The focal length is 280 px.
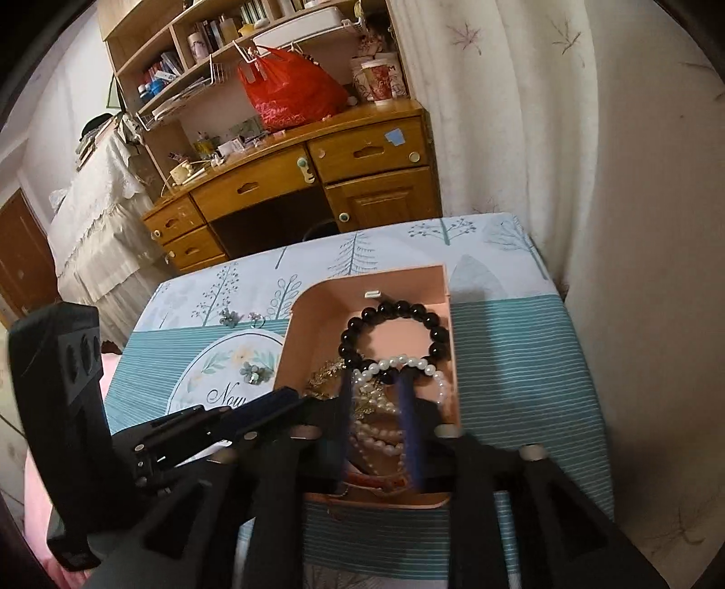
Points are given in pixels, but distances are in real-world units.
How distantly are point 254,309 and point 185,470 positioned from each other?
1.091 feet

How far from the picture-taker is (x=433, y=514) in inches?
6.56

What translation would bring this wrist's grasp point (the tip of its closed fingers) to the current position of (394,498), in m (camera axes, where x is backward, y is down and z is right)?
(-0.047, 0.121, 0.016)

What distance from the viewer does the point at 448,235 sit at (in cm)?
38.0

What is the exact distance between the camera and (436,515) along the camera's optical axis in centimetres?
16.5

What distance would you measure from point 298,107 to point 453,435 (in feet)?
4.032

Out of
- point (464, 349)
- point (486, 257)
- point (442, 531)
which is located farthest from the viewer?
point (486, 257)

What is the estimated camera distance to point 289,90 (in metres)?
0.851

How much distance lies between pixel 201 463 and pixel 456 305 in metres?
0.278

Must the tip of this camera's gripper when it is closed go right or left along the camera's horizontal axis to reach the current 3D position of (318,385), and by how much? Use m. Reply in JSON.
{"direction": "left", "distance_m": 0.055}

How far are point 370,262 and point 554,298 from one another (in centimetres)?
24.3

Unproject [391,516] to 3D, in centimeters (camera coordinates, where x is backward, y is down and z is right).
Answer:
(-17.3, 17.6, 1.5)

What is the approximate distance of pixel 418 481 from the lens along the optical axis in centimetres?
6.6

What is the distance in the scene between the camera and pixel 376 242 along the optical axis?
1.331 ft

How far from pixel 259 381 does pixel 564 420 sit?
0.318 m

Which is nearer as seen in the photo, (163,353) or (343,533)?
(343,533)

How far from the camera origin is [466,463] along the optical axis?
6.4 centimetres

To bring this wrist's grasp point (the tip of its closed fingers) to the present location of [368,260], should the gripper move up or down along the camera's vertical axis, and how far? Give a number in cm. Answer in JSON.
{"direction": "up", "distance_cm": 9.0}

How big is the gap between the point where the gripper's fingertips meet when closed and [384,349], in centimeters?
14.8

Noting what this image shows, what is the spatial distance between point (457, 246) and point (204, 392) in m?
0.387

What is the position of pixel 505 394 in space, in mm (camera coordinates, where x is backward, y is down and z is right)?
(-217, 86, 118)

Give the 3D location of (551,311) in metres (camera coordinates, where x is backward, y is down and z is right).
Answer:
(-0.257, 0.014, 0.195)

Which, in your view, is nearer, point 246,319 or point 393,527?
point 393,527

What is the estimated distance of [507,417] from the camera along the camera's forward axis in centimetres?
20.3

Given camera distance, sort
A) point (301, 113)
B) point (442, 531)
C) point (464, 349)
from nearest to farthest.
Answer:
point (442, 531)
point (464, 349)
point (301, 113)

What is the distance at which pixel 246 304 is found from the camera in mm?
382

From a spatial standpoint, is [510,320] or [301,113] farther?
[301,113]
